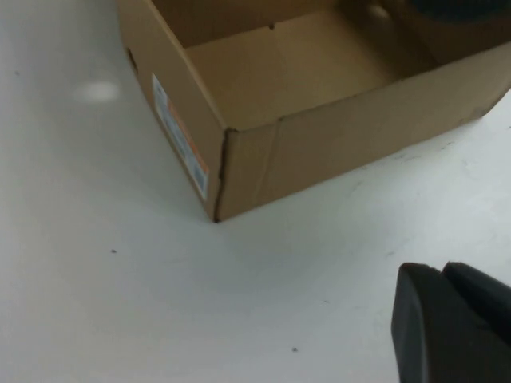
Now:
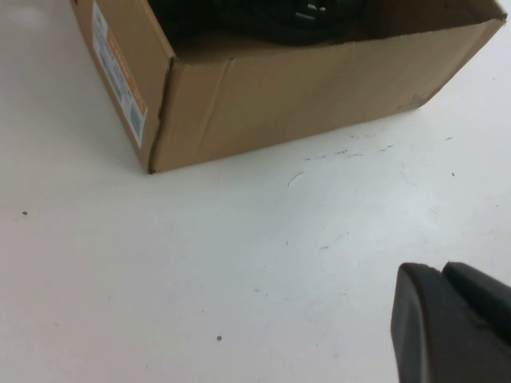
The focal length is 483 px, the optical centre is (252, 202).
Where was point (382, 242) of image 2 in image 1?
[450, 242]
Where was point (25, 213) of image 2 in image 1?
[113, 251]
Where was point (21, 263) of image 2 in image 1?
[115, 296]
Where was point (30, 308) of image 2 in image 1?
[127, 335]
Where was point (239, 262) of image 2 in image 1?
[308, 276]
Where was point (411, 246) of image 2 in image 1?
[480, 244]
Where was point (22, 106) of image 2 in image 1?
[100, 155]
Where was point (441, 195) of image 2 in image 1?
[507, 188]
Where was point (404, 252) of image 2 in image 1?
[472, 249]
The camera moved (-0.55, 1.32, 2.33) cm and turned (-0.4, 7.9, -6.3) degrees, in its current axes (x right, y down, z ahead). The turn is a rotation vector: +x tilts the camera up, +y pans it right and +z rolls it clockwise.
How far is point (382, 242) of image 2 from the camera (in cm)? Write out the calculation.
Match in image 1: (450, 242)
Lens distortion: small
Corrected for the turn = (450, 242) rotated by (0.4, -7.9, 6.3) degrees = (371, 254)
Disparity in y = 254 - 242 = 12 px
Pixels from centre = 254 - 202 = 52 px
Depth = (focal length * move down - pixels from centre * move ahead) / disparity = (483 * 1.32 - 52 * 2.33) / 12 = (637.56 - 121.16) / 12 = 516.4 / 12 = 43.0 cm
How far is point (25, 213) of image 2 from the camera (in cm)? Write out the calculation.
Match in image 1: (113, 251)
Lens distortion: small
Corrected for the turn = (113, 251) rotated by (0.4, -7.9, 6.3) degrees = (33, 230)
Disparity in y = 230 - 213 = 17 px
Pixels from centre = 230 - 202 = 28 px
Depth = (focal length * move down - pixels from centre * move ahead) / disparity = (483 * 1.32 - 28 * 2.33) / 17 = (637.56 - 65.24) / 17 = 572.32 / 17 = 33.7 cm
